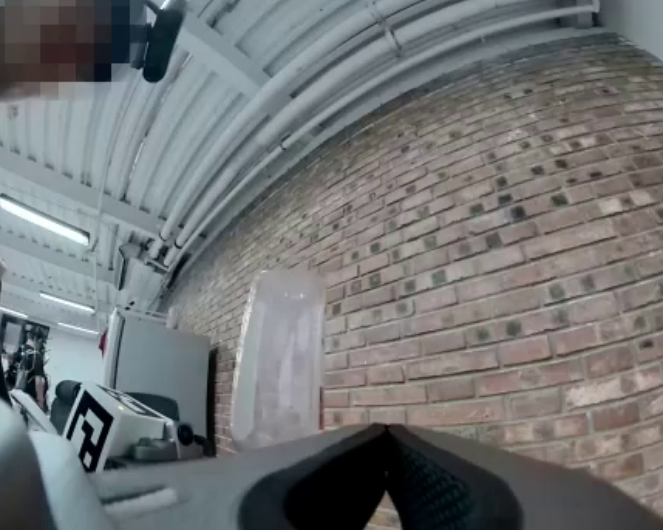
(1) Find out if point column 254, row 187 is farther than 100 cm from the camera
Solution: Yes
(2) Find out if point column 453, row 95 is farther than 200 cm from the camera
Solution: No
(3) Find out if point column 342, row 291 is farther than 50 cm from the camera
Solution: Yes
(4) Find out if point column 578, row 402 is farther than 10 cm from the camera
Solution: Yes
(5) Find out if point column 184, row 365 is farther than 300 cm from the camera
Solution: No
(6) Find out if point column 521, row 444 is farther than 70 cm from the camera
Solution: No
